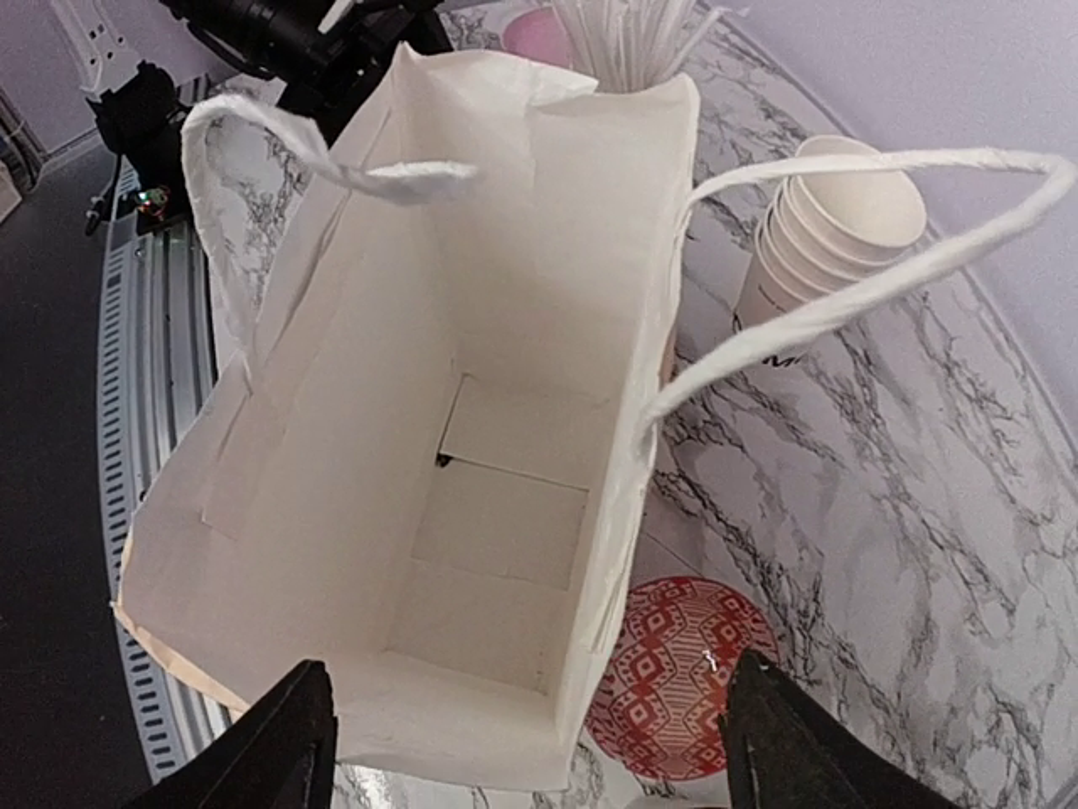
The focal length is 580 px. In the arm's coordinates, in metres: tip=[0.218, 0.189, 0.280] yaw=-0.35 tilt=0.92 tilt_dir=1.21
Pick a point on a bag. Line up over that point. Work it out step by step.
Bag: pixel (398, 498)
Going straight down, the gripper lands at: (526, 677)
Offset right in the picture ≈ -0.070 m
Offset up in the picture ≈ 0.098 m
Picture right, in the arm's axes = (cos(yaw), sin(yaw)) = (cos(-0.35), sin(-0.35)) = (0.939, -0.343)
Picture up, in the arm's axes = (-sin(yaw), cos(yaw)) = (0.343, 0.939)
Move = offset right × picture right + offset up × picture up = -0.070 × (0.939, -0.343) + 0.098 × (0.343, 0.939) = (-0.032, 0.116) m
Goal = tip + move = (0.218, 0.189) + (-0.032, 0.116) = (0.186, 0.305) m
Distance to move = √((-0.032)² + 0.116²) = 0.120 m
Lined up already (within 0.02 m)? 0.120 ≥ 0.02, so no
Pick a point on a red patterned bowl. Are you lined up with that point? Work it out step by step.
Red patterned bowl: pixel (686, 631)
Going straight down, the gripper lands at: (526, 677)
Offset right in the picture ≈ 0.093 m
Offset up in the picture ≈ 0.023 m
Picture right, in the arm's axes = (cos(yaw), sin(yaw)) = (cos(-0.35), sin(-0.35)) = (0.939, -0.343)
Picture up, in the arm's axes = (-sin(yaw), cos(yaw)) = (0.343, 0.939)
Move = offset right × picture right + offset up × picture up = 0.093 × (0.939, -0.343) + 0.023 × (0.343, 0.939) = (0.095, -0.010) m
Goal = tip + move = (0.218, 0.189) + (0.095, -0.010) = (0.313, 0.179) m
Distance to move = √(0.095² + (-0.010)²) = 0.096 m
Lined up (within 0.02 m)? 0.096 ≥ 0.02, so no
